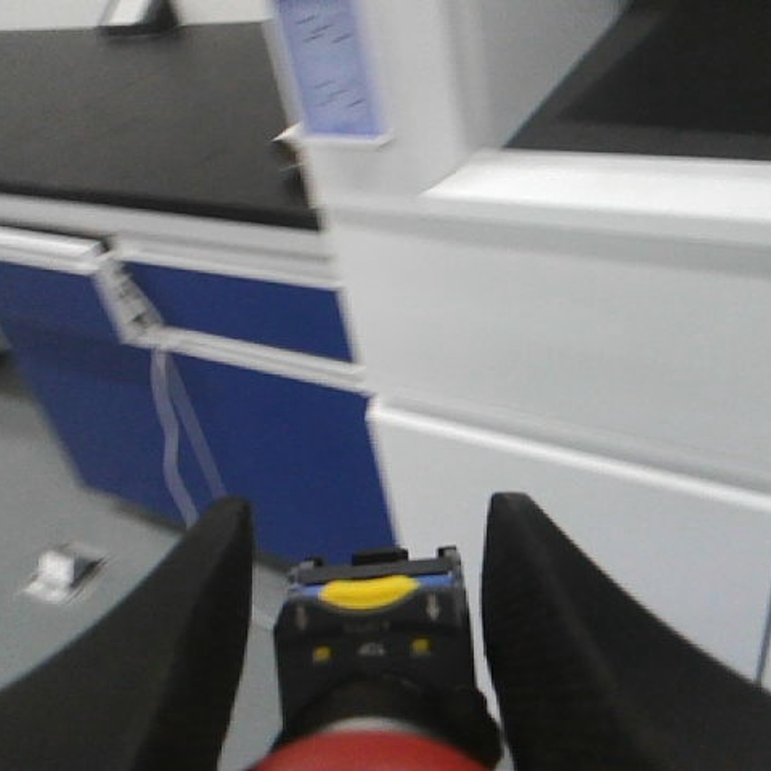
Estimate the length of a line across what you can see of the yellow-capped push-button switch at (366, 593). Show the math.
Physical size ≈ 1.4 cm
Opposite edges: (320, 598), (414, 589)
Apparent size = √((414 − 320)² + (598 − 589)²) = 94 px
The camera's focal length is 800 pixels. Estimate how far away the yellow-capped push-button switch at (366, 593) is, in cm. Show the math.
Distance = focal length × physical size / apparent size = 800 × 1.4 / 94 = 11.9 cm
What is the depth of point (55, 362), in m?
1.21
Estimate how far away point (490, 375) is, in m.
0.66
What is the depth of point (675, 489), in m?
0.63
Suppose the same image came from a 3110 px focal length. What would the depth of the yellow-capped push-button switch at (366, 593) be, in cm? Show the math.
Distance = focal length × physical size / apparent size = 3110 × 1.4 / 94 = 46.3 cm
